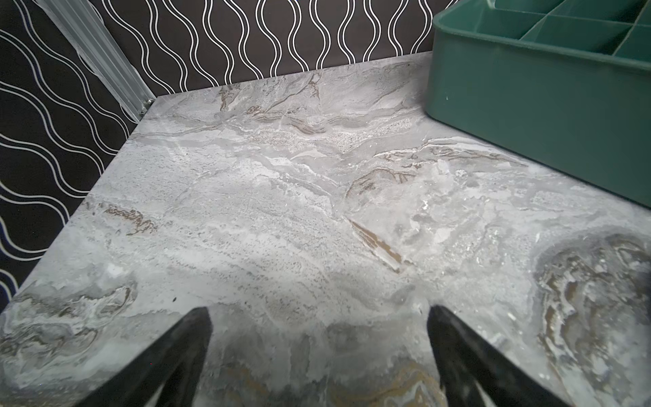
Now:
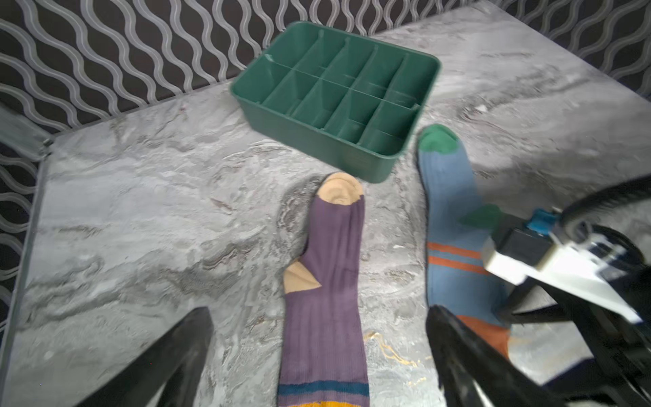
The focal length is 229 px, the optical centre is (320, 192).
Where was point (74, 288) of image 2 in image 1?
[70, 333]
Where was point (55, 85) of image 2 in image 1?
[177, 35]
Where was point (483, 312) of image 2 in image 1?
out of view
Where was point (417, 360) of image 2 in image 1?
out of view
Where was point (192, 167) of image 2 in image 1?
[319, 159]
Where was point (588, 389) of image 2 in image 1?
out of view
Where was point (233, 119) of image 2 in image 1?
[391, 102]
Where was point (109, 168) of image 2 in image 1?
[200, 138]
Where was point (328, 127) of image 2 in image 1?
out of view
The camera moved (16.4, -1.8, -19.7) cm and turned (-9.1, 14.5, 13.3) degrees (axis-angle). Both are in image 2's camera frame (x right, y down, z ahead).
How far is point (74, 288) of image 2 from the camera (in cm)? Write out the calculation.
In image 1: (70, 333)
Lens distortion: small, but non-square pixels can throw off triangulation
Estimated depth ≈ 32.4 cm
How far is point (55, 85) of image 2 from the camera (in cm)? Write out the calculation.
In image 1: (177, 35)
Lens distortion: small, but non-square pixels can throw off triangulation
Estimated depth ≈ 43.5 cm
